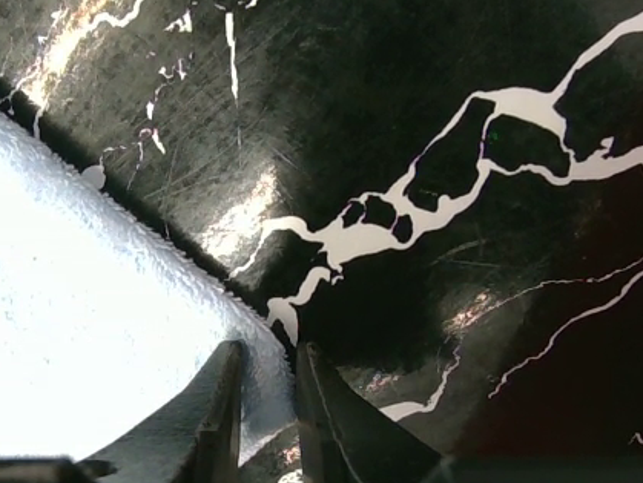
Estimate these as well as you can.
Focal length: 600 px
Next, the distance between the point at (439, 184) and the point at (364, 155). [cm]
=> 1.8 cm
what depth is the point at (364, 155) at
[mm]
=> 134 mm
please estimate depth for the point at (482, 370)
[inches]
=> 5.8 in
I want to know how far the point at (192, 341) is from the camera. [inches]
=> 5.7 in
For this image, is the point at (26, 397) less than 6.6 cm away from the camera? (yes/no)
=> no
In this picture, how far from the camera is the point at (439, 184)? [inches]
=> 5.3 in
